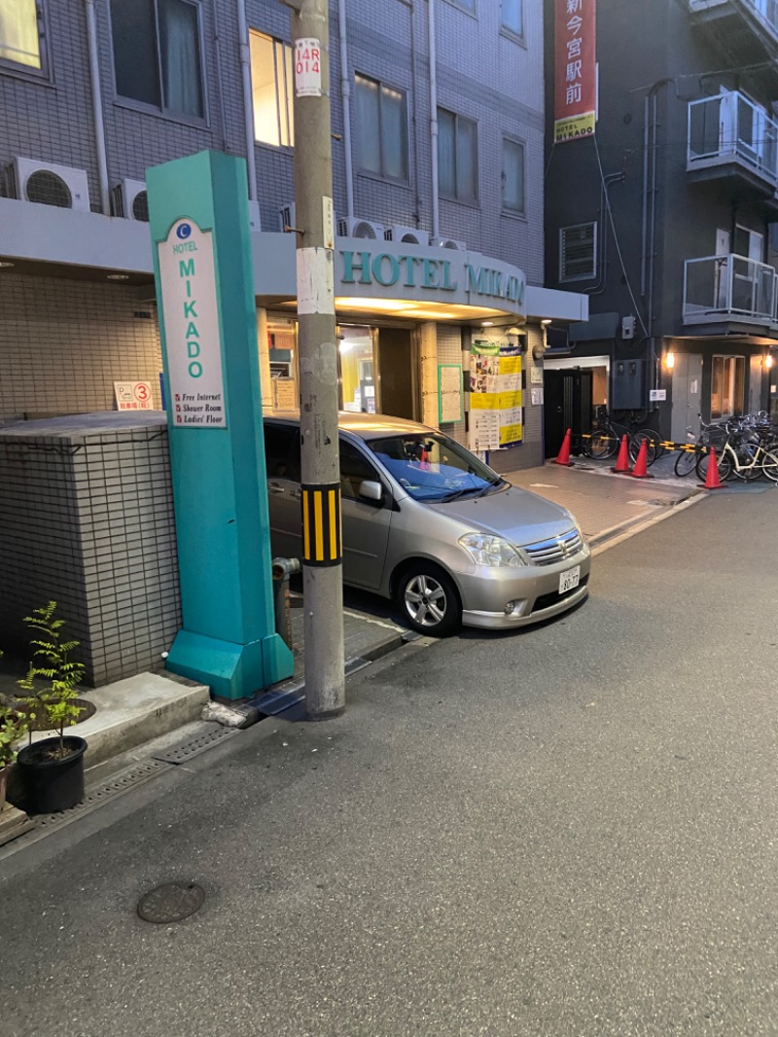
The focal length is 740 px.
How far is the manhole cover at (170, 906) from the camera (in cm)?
288.7
